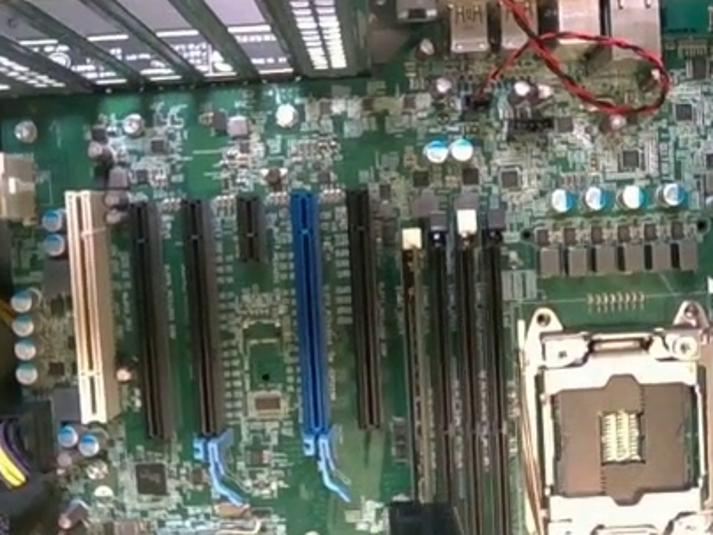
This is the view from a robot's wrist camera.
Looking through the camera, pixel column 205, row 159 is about 0.26 meters away.
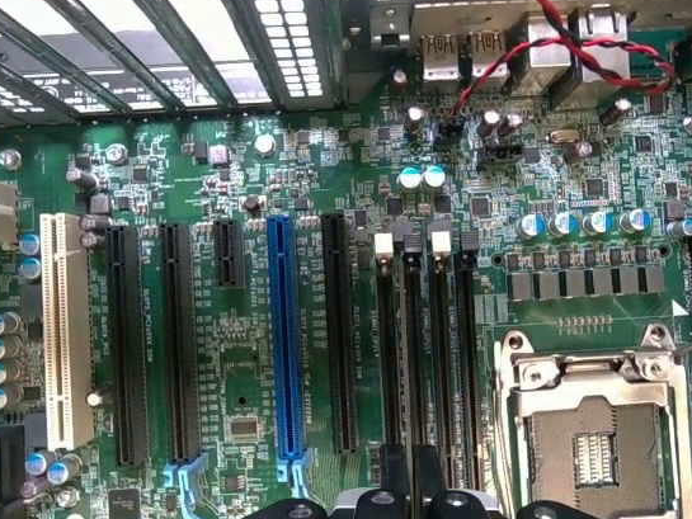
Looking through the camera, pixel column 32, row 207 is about 0.20 meters away.
